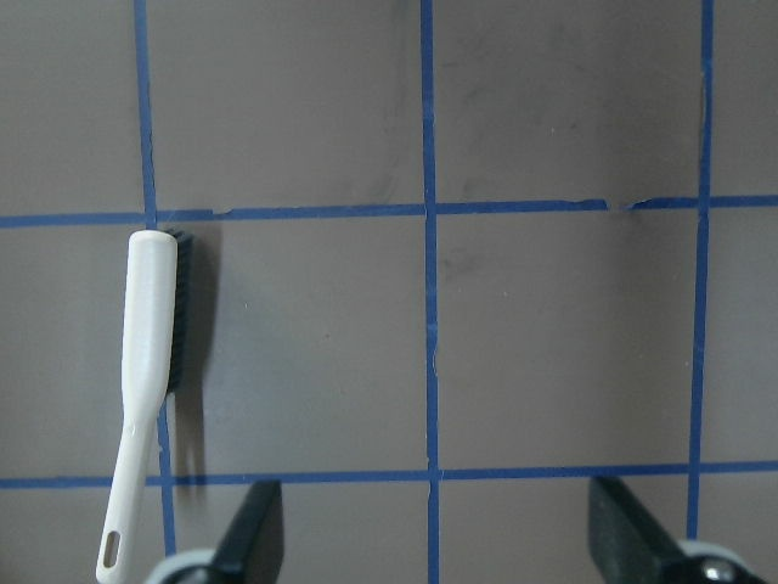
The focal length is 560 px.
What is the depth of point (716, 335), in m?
0.498
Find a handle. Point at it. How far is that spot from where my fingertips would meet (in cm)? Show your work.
Where the fingertips would meet: pixel (434, 499), depth ≈ 16.0 cm
Handle: pixel (117, 542), depth ≈ 44.5 cm
Forward = object depth - fingertip depth = 44.5 - 16.0 = 28.5 cm
Right of the fingertips ≈ -23.3 cm
Down from the fingertips ≈ 14.2 cm
Total distance = sqrt(forward^2 + right^2 + down^2) = sqrt(28.5^2 + (-23.3)^2 + 14.2^2) = 39.5 cm
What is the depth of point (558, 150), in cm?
48.3
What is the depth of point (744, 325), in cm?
49.7
